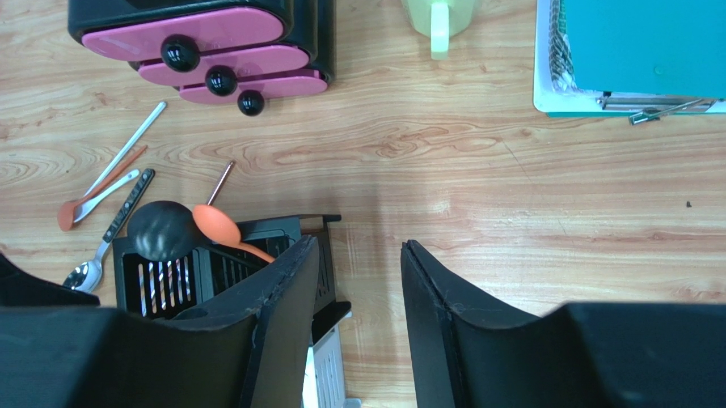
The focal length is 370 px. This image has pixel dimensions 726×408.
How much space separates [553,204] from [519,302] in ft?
0.358

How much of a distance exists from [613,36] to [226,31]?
12.98 inches

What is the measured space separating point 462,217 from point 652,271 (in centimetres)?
18.8

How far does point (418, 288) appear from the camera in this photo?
98 millimetres

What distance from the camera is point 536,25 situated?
15.20 inches

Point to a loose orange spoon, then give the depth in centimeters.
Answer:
(67,214), 50.6 centimeters

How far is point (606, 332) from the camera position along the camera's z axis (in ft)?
0.107

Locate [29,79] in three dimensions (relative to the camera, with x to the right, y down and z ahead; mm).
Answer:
(-491, -184, 541)

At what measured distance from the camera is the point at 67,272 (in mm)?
513

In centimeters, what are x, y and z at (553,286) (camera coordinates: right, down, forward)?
(20.2, 8.6, 37.5)

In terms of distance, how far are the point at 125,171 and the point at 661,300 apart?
2.123 feet

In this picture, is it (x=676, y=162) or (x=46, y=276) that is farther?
(x=46, y=276)

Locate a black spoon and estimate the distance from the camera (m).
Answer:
(160, 230), 0.290 m

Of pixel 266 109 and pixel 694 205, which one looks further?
pixel 266 109

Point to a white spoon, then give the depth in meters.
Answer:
(111,188), 0.497 meters

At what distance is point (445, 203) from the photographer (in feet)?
1.319

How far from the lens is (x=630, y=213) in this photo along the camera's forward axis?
36.1 centimetres

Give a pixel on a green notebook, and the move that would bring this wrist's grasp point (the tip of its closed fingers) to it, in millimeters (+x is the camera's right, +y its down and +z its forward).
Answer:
(630, 43), offset (236, -155, 163)

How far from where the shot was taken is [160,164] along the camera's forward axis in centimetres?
48.6

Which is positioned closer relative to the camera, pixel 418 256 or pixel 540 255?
pixel 418 256

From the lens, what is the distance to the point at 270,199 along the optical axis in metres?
0.448
